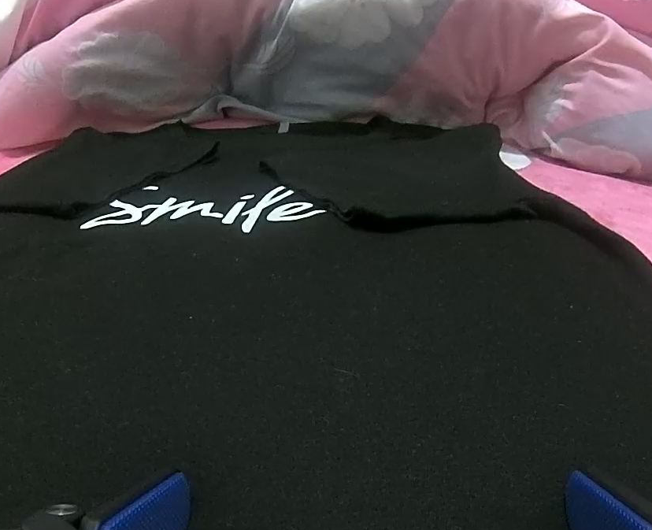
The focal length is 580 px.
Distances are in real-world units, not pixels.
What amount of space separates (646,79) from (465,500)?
43.7 centimetres

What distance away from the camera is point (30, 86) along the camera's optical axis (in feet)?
1.678

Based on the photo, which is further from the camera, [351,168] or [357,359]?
[351,168]

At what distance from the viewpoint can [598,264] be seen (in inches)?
10.15

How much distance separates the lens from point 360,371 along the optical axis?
19.0 centimetres

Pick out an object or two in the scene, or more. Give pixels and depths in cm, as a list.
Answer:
- black T-shirt (307, 364): 19.5 cm

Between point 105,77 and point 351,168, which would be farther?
point 105,77

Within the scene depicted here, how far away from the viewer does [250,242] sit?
11.57 inches

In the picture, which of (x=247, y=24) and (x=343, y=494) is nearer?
(x=343, y=494)

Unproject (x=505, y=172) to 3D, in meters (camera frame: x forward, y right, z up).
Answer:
(0.378, 0.117, 0.063)

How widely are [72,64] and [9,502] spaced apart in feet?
1.563

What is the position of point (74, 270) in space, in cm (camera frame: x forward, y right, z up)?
(27.5, -12.3, 0.0)

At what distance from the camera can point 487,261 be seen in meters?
0.264

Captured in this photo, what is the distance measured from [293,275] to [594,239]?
0.151 m

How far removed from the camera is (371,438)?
0.528ft

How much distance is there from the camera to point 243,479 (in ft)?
0.484

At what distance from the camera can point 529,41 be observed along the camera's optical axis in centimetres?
45.7

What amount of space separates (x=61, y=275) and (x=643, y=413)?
254mm
